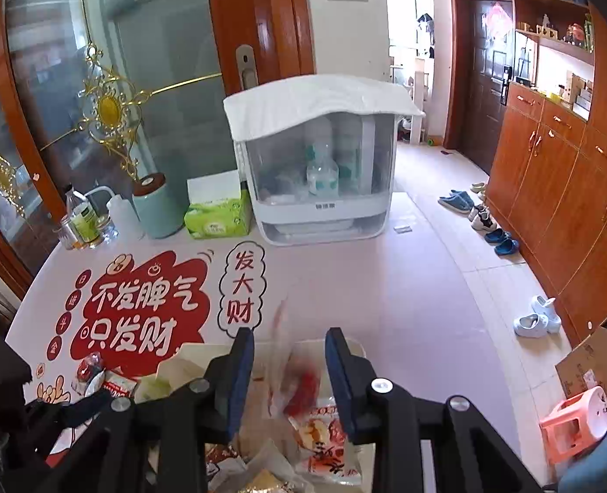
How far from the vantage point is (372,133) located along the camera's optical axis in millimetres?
382

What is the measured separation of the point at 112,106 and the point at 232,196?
387 mm

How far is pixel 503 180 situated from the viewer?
1.482 meters

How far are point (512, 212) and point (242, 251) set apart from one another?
1.857 meters

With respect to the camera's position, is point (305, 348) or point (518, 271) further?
point (518, 271)

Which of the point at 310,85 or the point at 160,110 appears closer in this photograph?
the point at 310,85

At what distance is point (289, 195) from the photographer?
0.442 meters

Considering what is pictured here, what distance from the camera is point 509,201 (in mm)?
1463

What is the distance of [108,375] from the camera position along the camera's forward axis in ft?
1.023

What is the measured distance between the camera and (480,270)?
1342mm

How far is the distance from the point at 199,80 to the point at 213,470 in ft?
2.182

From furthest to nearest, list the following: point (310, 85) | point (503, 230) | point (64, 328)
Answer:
point (503, 230) → point (64, 328) → point (310, 85)

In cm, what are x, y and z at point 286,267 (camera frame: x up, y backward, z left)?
(-3.9, -48.6, 3.0)

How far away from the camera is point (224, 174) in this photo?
1.778ft

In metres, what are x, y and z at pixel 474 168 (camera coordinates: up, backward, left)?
(0.841, -2.281, -1.781)

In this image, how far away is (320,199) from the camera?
437 mm

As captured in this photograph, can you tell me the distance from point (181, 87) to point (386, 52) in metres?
0.437

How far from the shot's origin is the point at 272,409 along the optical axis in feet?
0.889

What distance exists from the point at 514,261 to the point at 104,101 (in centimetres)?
212.8

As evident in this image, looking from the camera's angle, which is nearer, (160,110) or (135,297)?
(135,297)

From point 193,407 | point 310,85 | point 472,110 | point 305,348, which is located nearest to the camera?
point 193,407

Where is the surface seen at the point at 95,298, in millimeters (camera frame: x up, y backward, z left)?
(-108, -452, 461)

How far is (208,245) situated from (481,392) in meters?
0.577
